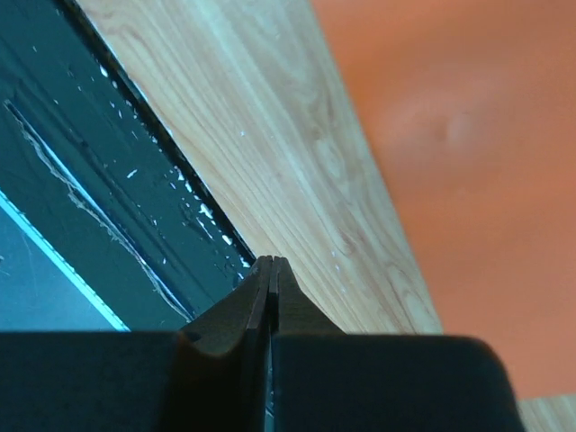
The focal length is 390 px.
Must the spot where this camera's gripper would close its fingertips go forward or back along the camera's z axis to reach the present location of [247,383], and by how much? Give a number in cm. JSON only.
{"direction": "back", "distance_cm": 9.9}

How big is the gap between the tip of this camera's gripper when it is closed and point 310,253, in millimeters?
98

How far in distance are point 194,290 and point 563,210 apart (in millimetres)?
231

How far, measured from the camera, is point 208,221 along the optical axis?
0.809 feet

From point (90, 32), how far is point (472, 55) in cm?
19.5

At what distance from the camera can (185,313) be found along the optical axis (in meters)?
0.282

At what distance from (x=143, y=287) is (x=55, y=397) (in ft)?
0.863

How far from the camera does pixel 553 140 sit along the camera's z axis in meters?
0.192

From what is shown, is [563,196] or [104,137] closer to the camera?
[563,196]

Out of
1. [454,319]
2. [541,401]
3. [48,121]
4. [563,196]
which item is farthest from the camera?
[541,401]

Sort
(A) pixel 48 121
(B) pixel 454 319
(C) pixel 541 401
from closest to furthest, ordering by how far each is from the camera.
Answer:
1. (A) pixel 48 121
2. (B) pixel 454 319
3. (C) pixel 541 401

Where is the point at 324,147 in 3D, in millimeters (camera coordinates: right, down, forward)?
(20, -38, 213)

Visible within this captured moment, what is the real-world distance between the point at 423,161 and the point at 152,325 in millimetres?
223

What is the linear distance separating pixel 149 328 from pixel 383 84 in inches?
9.26

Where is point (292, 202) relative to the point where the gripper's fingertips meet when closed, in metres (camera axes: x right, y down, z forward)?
(0.009, -0.026, 0.082)

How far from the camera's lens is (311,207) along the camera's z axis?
0.230 metres

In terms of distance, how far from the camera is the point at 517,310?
0.240m

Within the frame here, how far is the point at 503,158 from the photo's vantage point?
20.0cm

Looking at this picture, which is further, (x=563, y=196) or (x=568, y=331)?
(x=568, y=331)

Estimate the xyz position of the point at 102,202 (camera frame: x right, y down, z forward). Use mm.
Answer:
(-120, -9, 250)

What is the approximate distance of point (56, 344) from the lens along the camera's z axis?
3.3 centimetres

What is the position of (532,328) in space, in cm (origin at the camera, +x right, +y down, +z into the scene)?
(15.6, 7.2, 24.4)

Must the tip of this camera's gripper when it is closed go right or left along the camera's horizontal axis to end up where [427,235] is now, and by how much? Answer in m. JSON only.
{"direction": "right", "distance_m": 0.087}

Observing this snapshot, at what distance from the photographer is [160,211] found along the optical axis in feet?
0.813

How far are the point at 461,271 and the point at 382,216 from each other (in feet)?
0.200

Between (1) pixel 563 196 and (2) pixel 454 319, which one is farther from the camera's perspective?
(2) pixel 454 319

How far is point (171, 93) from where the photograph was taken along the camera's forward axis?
21.2cm
